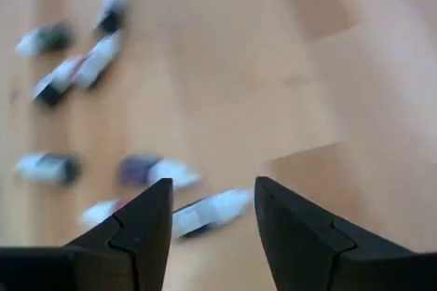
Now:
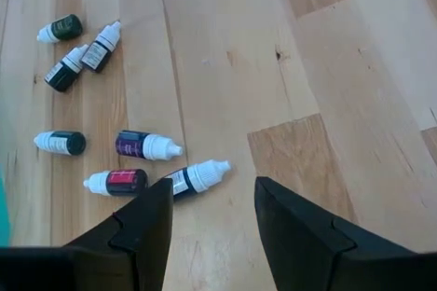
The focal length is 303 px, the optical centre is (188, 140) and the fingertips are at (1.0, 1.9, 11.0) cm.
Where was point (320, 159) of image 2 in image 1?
[344, 188]
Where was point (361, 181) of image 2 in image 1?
[387, 207]
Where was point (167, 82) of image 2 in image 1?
[173, 105]
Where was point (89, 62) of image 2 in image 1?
[84, 80]
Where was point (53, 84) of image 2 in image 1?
[39, 102]
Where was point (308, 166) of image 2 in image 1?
[333, 194]
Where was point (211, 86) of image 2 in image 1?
[223, 111]
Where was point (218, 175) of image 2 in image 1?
[238, 208]
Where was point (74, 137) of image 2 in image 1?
[67, 164]
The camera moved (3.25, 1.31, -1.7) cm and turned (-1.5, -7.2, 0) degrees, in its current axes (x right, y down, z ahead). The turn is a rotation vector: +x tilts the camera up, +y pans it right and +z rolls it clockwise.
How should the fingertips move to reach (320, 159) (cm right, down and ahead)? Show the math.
In image 1: (344, 188)
Lens distortion: small
Without the rotation = (344, 188) rotated by (1.5, 7.2, 0) degrees = (395, 183)
Shift in x = 395 - 320 = 75 px
Pixels from centre = 395 - 188 = 207 px
Depth = (focal length * move right - pixels from centre * move ahead) / shift = (303 * 3.25 - 207 * (-1.7)) / 75 = (984.75 - (-351.9)) / 75 = 1336.65 / 75 = 17.8 cm
Right of the camera = (x - centre x) * depth / focal length = (320 - 188) * 17.8 / 303 = 7.8 cm
Down from the camera = (y - centre y) * depth / focal length = (159 - 140) * 17.8 / 303 = 1.1 cm
Offset = (right, down, depth) - fingertips = (7.8, 1.1, 17.8) - (1.0, 1.9, 11.0) = (6.8, -0.8, 6.8) cm
Is that point where the fingertips would close? no
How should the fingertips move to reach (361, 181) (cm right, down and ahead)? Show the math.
In image 1: (387, 207)
Lens distortion: small
Without the rotation = (387, 207) rotated by (1.5, 7.2, 0) degrees = (445, 205)
Shift in x = 445 - 361 = 84 px
Pixels from centre = 445 - 188 = 257 px
Depth = (focal length * move right - pixels from centre * move ahead) / shift = (303 * 3.25 - 257 * (-1.7)) / 84 = (984.75 - (-436.9)) / 84 = 1421.65 / 84 = 16.9 cm
Right of the camera = (x - centre x) * depth / focal length = (361 - 188) * 16.9 / 303 = 9.6 cm
Down from the camera = (y - centre y) * depth / focal length = (181 - 140) * 16.9 / 303 = 2.3 cm
Offset = (right, down, depth) - fingertips = (9.6, 2.3, 16.9) - (1.0, 1.9, 11.0) = (8.6, 0.4, 5.9) cm
Is that point where the fingertips would close? no
